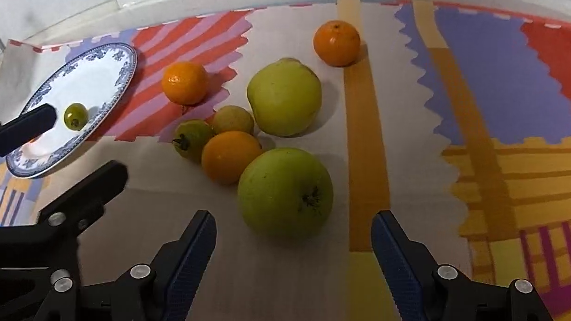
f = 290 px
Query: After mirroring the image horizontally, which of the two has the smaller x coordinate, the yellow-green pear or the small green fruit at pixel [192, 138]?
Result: The yellow-green pear.
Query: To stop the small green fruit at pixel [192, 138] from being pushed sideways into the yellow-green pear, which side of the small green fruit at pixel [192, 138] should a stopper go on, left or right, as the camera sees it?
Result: Right.
